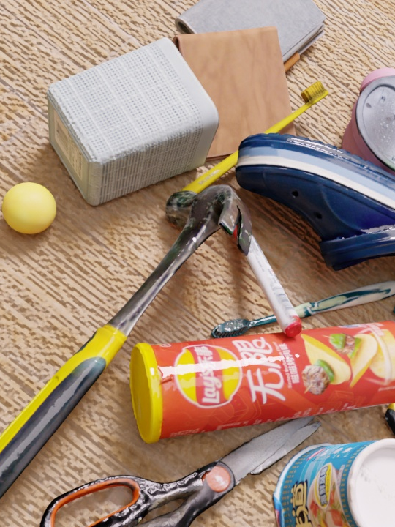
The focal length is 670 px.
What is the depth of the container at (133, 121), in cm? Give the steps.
Edges: (55, 152), (206, 91)
Actual span: about 13.5 cm
Span in pixels = sqrt((206 - 55)^2 + (152 - 91)^2) = 163 px
Distance from the camera = focal length * actual span / span in pixels = 670 * 13.5 / 163 = 55.5 cm
